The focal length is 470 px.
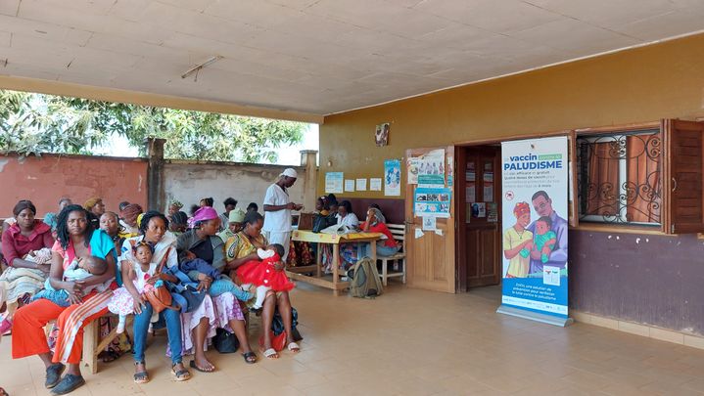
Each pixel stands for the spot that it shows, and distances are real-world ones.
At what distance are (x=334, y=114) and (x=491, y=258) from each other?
3.71 meters

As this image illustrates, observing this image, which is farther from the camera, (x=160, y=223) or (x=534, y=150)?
(x=534, y=150)

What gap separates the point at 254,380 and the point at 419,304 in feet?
9.06

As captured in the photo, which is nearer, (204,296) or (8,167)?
(204,296)

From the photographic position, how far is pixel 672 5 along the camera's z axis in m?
3.53

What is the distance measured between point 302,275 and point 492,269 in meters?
2.77

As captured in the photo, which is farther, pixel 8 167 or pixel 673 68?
pixel 8 167

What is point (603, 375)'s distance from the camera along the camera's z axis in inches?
136

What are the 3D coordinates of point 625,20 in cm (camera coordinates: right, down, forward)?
(220, -144, 383)

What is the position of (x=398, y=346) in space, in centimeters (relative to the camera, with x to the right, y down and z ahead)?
(41, 129, 410)

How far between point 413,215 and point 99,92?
466cm

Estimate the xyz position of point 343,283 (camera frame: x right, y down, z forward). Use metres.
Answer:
(-0.11, 1.10, 6.14)

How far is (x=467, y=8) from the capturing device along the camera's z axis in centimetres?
363

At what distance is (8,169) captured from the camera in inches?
249

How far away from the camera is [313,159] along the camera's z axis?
9.12 m

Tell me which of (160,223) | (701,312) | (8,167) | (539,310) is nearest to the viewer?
(160,223)

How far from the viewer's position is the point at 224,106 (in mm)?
7590

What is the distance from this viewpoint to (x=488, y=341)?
167 inches

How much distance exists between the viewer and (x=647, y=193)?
4.50 meters

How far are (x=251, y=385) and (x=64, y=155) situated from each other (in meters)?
5.22

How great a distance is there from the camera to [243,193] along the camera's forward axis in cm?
832

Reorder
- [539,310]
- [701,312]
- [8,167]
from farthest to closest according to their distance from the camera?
[8,167] → [539,310] → [701,312]

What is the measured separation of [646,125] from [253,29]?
3.68 meters
